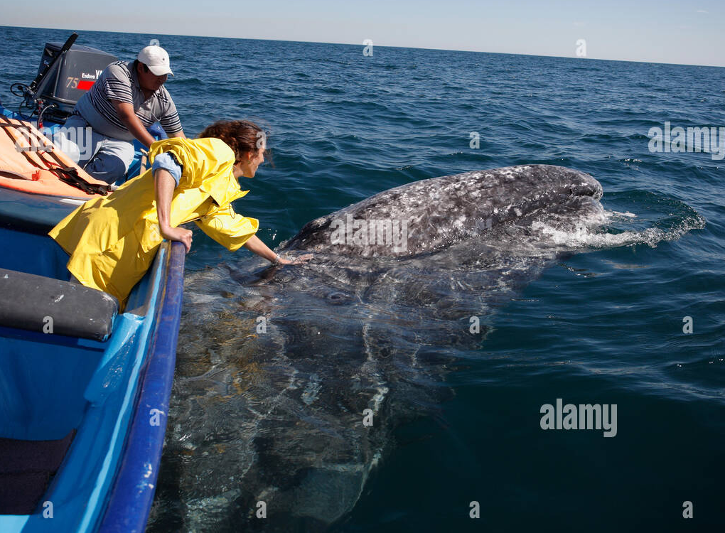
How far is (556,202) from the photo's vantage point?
7.10 meters

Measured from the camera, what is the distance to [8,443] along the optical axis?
3.30 m

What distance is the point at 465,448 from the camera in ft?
12.0

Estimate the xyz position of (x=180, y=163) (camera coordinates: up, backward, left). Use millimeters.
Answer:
(672, -3785, 1184)

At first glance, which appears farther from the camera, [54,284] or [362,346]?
[362,346]

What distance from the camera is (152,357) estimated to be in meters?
2.69

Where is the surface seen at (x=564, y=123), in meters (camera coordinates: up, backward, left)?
(4.62, -18.66, -6.53)

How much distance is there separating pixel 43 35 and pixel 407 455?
85.4m

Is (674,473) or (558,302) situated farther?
(558,302)

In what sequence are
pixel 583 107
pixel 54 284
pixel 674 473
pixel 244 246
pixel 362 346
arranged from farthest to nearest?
pixel 583 107
pixel 244 246
pixel 362 346
pixel 674 473
pixel 54 284

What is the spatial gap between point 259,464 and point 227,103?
15.9 meters

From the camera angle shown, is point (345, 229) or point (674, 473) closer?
point (674, 473)

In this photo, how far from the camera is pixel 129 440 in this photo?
220 cm

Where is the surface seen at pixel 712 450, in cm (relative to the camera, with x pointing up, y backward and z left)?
(-116, -363, -220)

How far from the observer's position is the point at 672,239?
7685 mm

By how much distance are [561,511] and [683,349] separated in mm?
2493

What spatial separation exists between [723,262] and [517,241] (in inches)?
106

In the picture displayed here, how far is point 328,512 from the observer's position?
310 centimetres

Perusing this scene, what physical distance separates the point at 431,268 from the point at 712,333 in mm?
2592

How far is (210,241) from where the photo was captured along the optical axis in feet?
24.1

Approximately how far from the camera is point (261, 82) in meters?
25.0

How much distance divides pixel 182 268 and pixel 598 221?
5713mm

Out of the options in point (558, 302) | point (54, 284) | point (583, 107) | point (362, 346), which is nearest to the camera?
point (54, 284)
